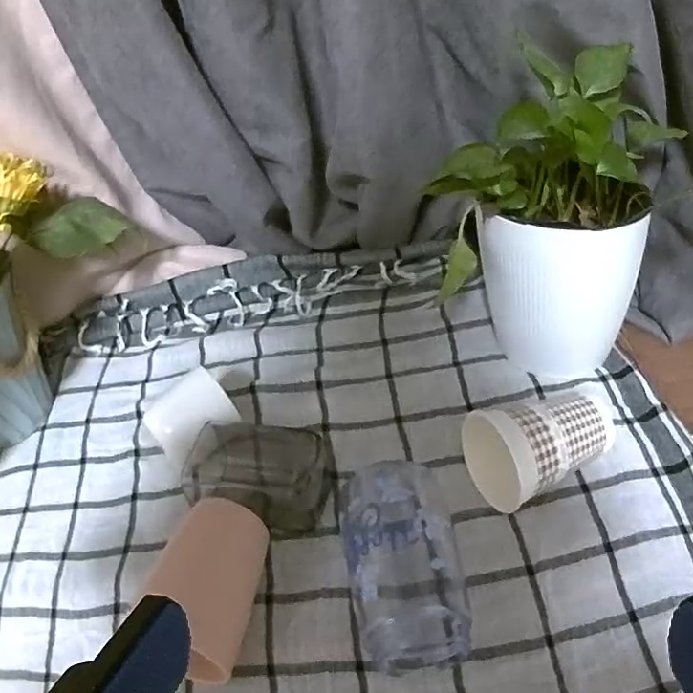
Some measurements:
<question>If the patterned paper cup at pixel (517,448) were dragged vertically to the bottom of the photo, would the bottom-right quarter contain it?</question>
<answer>yes</answer>
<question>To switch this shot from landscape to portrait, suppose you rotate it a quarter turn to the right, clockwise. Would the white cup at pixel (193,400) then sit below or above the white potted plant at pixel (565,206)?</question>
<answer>above</answer>
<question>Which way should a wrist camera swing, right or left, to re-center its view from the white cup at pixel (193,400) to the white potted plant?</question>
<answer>right</answer>
